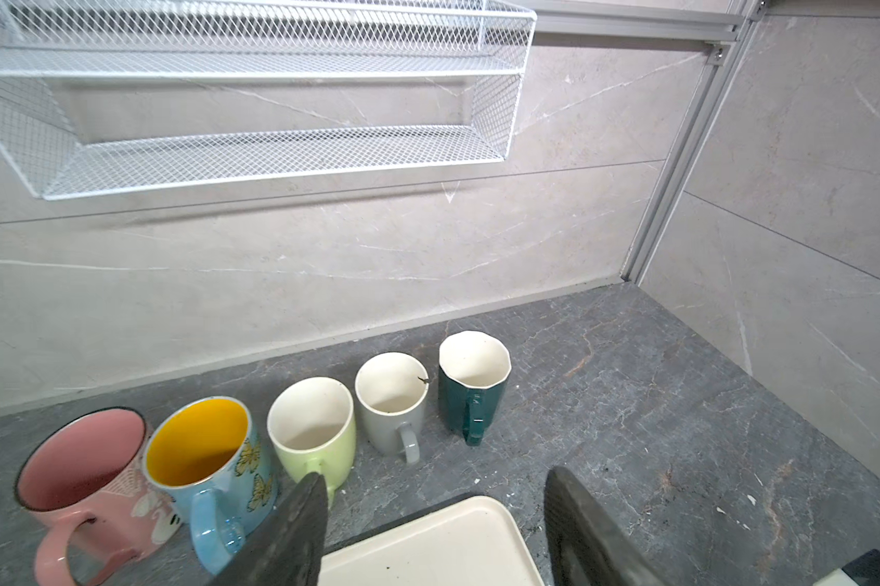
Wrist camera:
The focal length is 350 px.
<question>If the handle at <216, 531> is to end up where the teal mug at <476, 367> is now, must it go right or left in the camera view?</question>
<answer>Right</answer>
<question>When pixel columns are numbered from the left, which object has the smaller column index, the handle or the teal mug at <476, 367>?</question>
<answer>The handle</answer>
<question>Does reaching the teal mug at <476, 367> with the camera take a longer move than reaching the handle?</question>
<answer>Yes</answer>
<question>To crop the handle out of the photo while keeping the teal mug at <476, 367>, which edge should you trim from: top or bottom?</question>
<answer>Bottom</answer>
